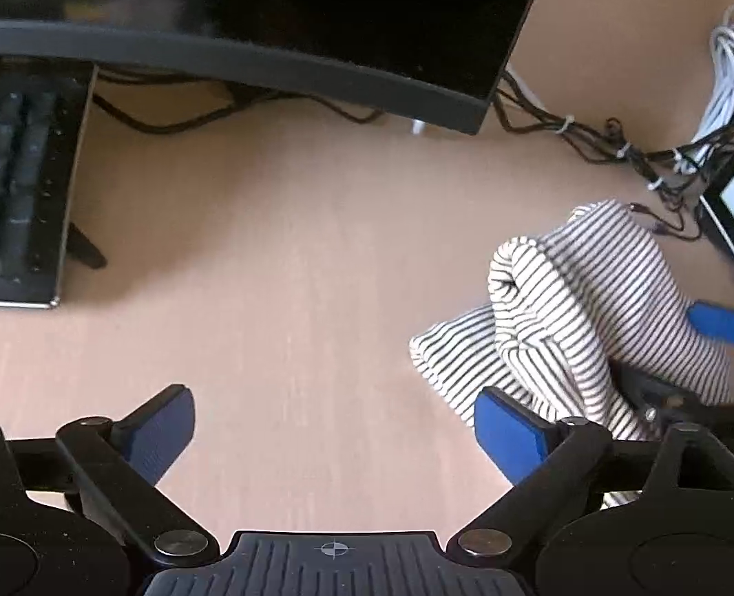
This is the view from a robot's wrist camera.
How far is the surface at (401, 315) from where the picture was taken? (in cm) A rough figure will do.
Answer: 27 centimetres
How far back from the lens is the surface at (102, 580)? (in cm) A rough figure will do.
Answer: 5 centimetres
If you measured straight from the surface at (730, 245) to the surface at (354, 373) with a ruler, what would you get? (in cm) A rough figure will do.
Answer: 42 centimetres
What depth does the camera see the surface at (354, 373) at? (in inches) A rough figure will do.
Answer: 9 inches
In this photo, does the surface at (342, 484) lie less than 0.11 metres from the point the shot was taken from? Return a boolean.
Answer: False
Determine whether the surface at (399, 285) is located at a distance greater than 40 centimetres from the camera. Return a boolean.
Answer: False
